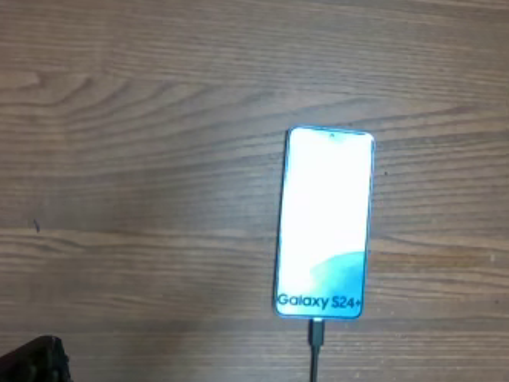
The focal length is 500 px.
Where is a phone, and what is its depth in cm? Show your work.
Position in the image: (325, 209)
Edge pixels: (317, 317), (330, 129)
Span in pixels = √((330 - 317)² + (317 - 129)²) = 188 px
Actual span ≈ 15.7 cm
Depth = focal length · actual span / span in pixels = 500 · 15.7 / 188 = 41.8 cm
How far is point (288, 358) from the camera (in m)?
0.41
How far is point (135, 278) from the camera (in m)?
0.39
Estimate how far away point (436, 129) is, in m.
0.45
